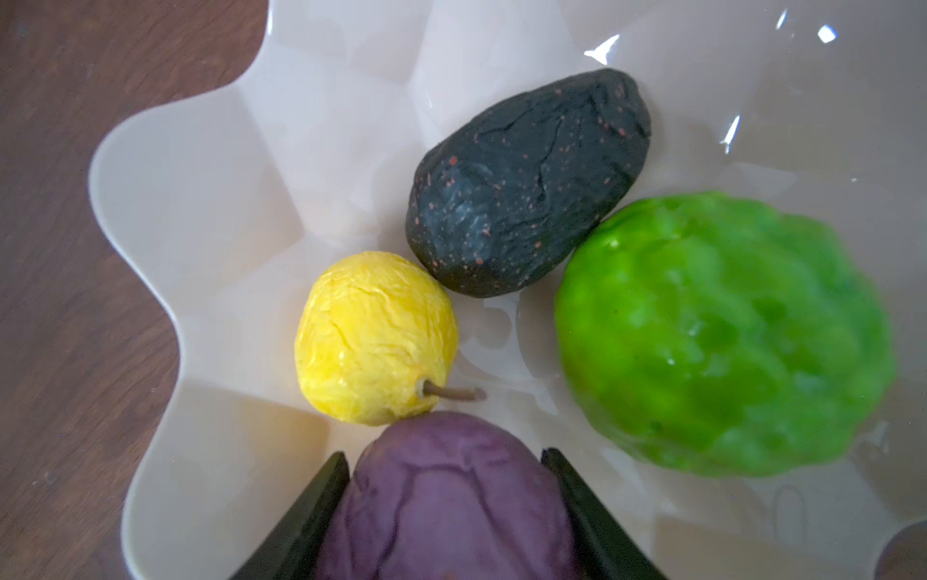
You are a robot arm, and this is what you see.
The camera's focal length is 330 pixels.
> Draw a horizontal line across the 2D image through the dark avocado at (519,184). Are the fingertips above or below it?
The fingertips appear below the dark avocado at (519,184) in the 2D image.
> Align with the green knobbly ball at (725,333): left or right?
Right for the green knobbly ball at (725,333).
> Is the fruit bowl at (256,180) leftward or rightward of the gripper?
For the fruit bowl at (256,180), it's left.
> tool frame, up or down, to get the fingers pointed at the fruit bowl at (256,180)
The gripper should go up.
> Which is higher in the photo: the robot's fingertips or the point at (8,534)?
In the photo, the robot's fingertips appear higher than the point at (8,534).
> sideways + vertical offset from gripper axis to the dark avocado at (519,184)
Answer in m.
Move 0.022 m right and 0.070 m up.
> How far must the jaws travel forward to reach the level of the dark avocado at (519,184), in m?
Around 0.031 m to go.
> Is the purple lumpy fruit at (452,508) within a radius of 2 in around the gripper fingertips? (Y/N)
Y
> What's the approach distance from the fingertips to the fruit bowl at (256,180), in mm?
The fruit bowl at (256,180): 55 mm.
